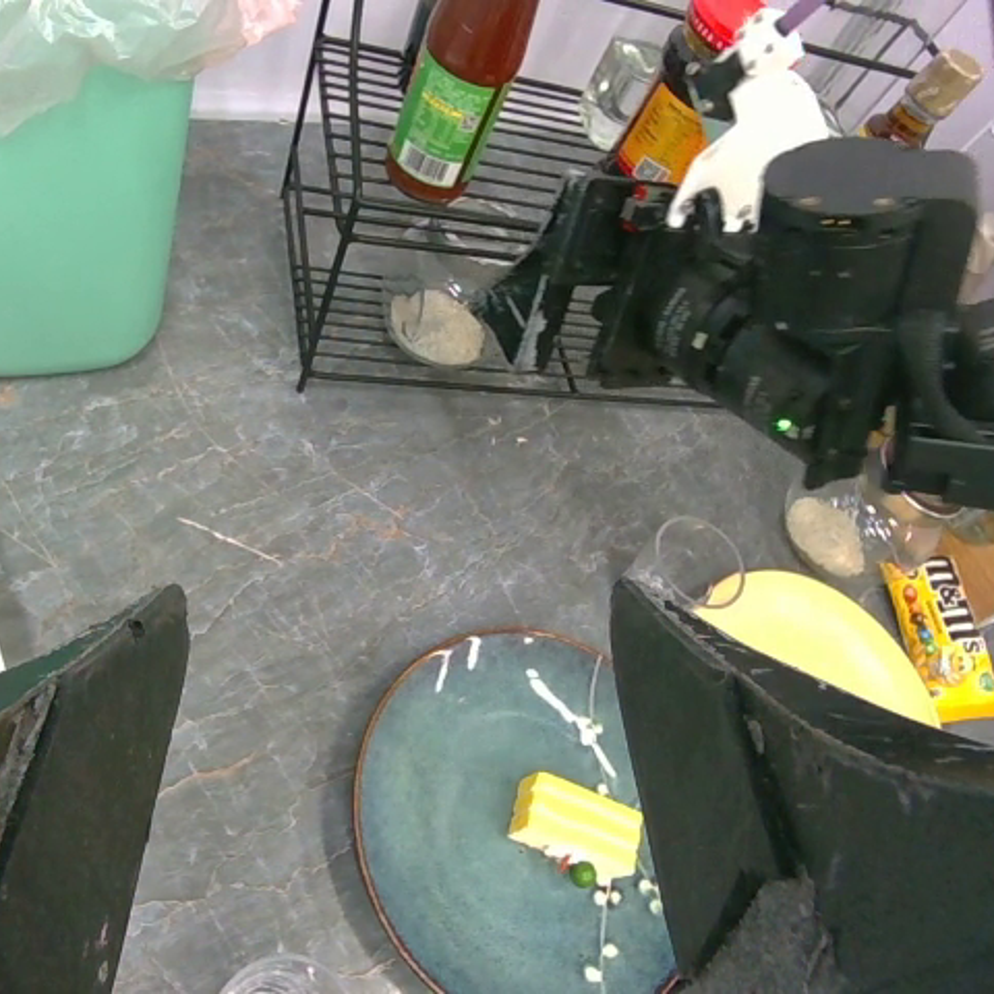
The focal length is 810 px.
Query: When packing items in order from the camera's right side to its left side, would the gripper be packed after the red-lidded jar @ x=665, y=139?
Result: yes
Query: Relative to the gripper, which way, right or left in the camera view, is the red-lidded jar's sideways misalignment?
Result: right
